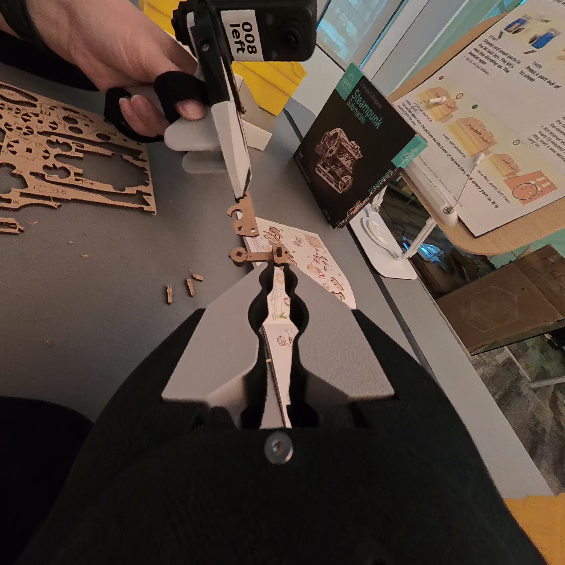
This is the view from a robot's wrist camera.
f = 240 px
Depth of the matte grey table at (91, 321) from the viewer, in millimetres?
155
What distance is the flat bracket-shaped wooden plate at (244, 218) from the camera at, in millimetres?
181
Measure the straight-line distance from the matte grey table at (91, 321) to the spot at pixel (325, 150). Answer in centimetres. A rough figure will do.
42
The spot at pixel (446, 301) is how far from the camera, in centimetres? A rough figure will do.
241
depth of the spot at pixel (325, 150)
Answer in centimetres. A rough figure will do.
42
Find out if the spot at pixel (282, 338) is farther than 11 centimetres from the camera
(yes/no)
Yes.
